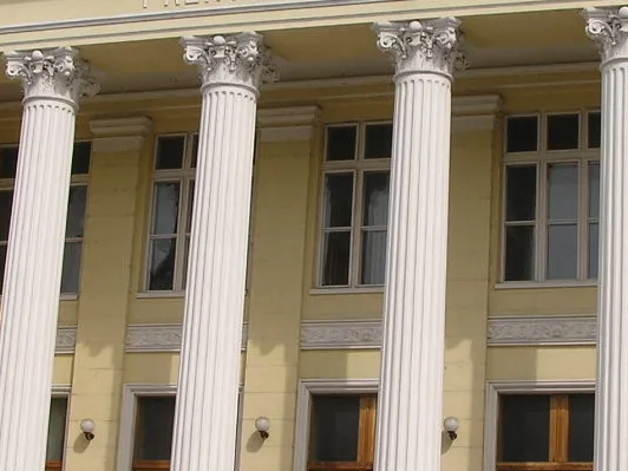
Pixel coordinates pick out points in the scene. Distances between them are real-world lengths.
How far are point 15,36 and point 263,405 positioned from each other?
6.83 m

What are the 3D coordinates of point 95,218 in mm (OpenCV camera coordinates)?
(-3662, -275, 28476)

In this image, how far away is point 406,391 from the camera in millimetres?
21847

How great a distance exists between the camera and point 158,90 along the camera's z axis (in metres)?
28.3

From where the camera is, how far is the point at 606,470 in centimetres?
2068

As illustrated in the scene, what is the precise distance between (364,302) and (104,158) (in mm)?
5463

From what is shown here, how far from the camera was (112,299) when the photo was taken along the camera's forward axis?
91.8 ft

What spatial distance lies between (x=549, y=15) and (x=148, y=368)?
29.5ft

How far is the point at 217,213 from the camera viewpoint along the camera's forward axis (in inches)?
936

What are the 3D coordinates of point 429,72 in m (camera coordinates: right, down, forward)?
(1.59, -2.24, 23.28)

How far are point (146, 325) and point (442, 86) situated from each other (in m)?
7.23

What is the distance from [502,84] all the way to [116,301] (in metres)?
7.29

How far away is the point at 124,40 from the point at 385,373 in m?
6.79

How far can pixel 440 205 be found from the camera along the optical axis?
2276cm

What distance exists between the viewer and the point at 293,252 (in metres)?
27.0

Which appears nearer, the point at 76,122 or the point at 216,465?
the point at 216,465

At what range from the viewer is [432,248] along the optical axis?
73.8ft

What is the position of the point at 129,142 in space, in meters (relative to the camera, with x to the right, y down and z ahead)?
(-3.10, -1.57, 28.62)

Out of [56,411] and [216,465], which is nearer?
[216,465]

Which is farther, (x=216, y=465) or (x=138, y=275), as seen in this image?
(x=138, y=275)

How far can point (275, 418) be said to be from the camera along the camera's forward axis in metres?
26.3
